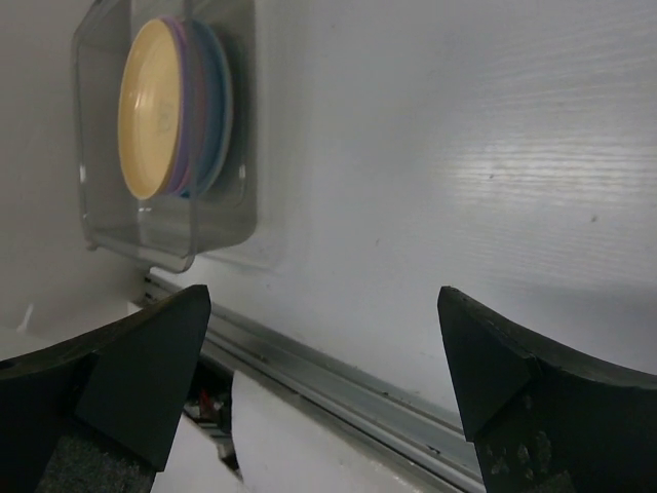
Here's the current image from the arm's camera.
Q1. Checking: how far is the orange plate at pixel [150, 111] from my camera right now?
A1. Around 49.6 cm

Q2. Length of the straight line joining the orange plate at pixel [150, 111] and the bin at pixel [221, 231]?
A2. Around 17.6 cm

Q3. Say which is nearer to the lens: the bin at pixel [221, 231] or point [272, 138].
A3. Point [272, 138]

Q4. What's the range from the camera to point [97, 235]?
A4. Around 59.5 cm

Q5. the camera and point [224, 218] less than 90 cm apart? Return a boolean.
A5. True

